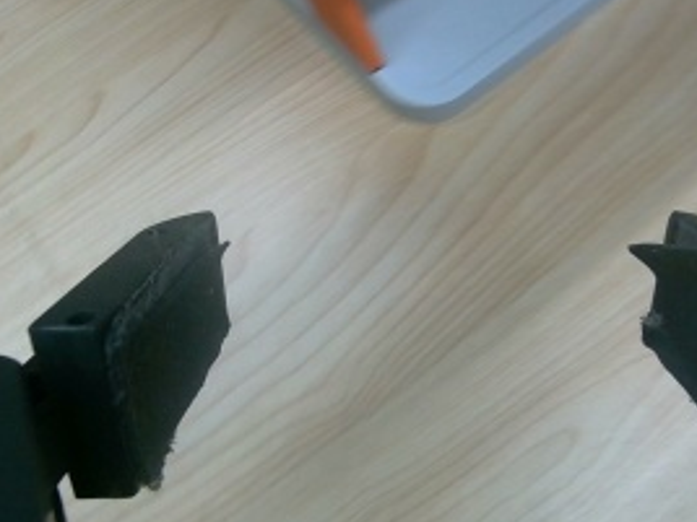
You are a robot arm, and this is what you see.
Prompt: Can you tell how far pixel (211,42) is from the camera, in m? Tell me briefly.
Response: Maybe 0.257 m.

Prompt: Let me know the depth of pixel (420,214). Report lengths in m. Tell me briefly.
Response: Around 0.220 m.

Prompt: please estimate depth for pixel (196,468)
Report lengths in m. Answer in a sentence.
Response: The depth is 0.198 m.

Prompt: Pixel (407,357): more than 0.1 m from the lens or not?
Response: yep

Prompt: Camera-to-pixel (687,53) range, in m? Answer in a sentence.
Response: That's 0.230 m.

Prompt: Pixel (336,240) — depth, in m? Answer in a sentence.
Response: Its depth is about 0.220 m.

